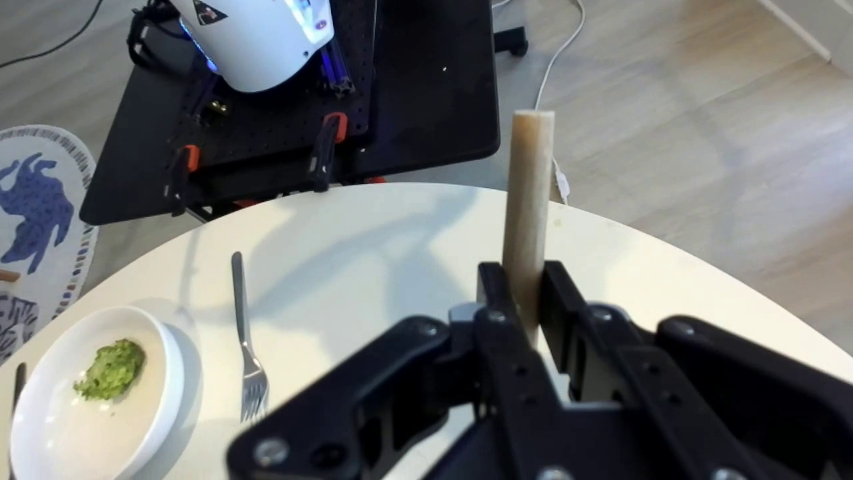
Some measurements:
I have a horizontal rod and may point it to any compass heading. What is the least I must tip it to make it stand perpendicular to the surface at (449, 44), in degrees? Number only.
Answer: 89
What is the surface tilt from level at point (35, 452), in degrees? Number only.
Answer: 61
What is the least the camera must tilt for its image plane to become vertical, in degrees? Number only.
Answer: 58
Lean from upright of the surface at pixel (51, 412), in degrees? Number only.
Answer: 42
